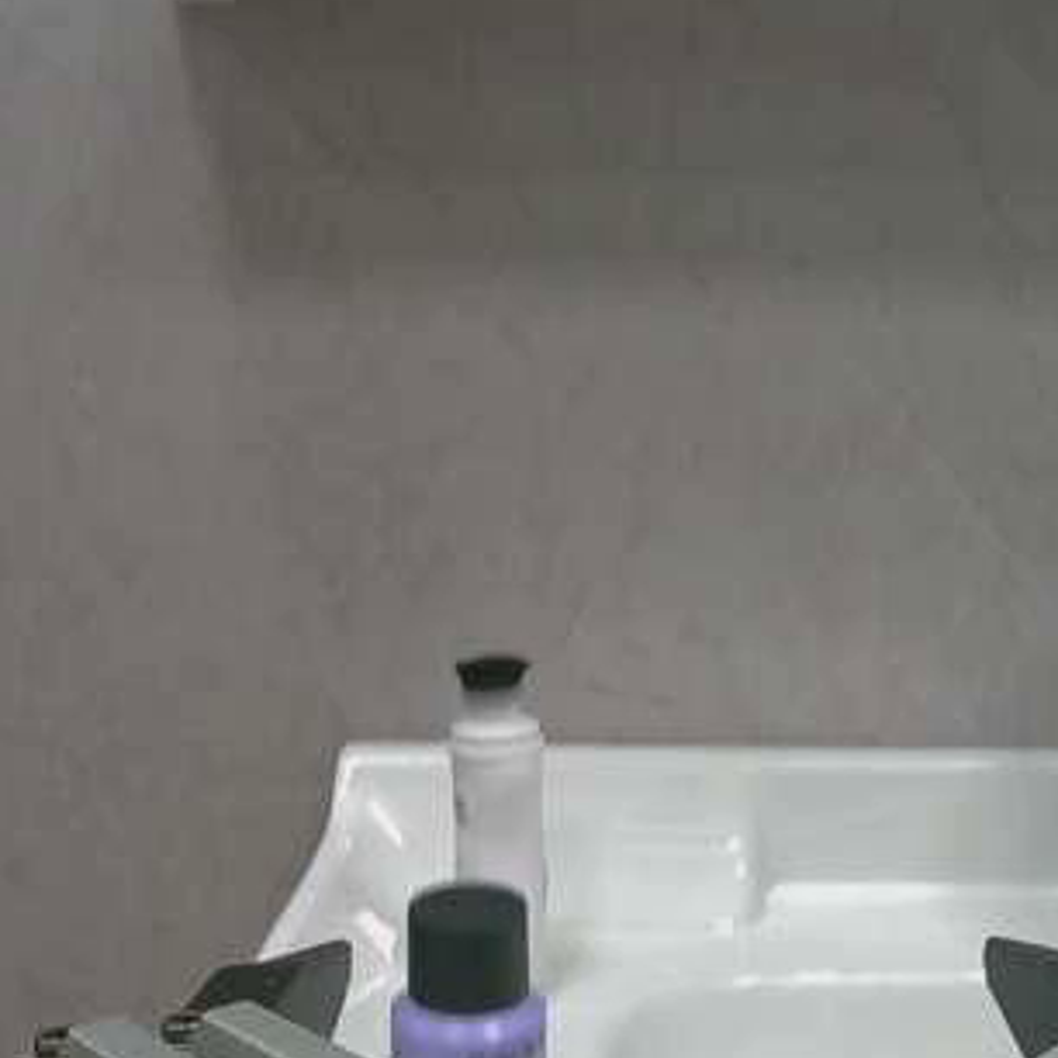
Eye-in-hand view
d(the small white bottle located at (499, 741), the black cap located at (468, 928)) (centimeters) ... 20
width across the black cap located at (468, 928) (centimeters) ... 3
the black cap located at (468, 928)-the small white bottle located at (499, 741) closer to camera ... black cap
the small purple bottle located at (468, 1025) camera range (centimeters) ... 36
